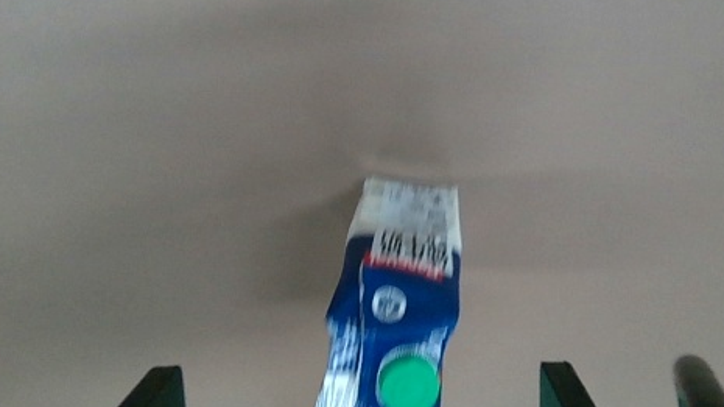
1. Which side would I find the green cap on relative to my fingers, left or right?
right
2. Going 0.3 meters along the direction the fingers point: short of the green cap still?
no
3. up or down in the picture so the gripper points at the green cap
down
